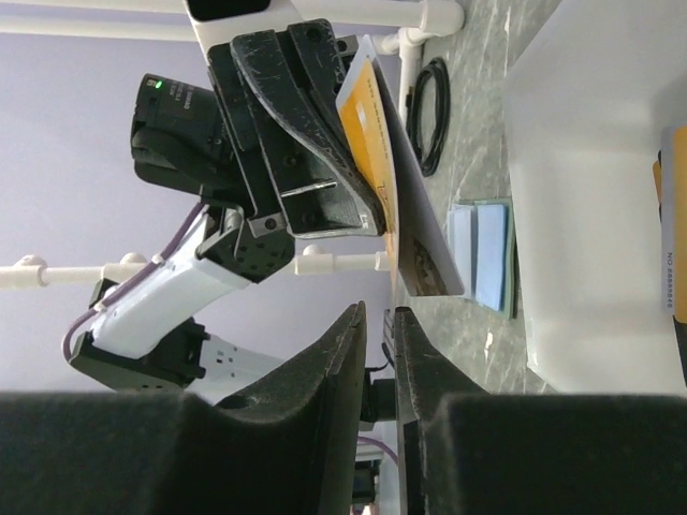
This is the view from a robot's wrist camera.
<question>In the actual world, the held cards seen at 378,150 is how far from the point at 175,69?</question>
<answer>~82.7 cm</answer>
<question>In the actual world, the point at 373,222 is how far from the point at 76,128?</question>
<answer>~87.6 cm</answer>
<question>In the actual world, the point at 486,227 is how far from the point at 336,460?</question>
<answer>~37.6 cm</answer>
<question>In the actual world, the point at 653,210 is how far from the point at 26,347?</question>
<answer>~108.0 cm</answer>
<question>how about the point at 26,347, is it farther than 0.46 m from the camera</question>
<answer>yes</answer>
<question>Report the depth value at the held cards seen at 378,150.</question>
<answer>~16.2 cm</answer>
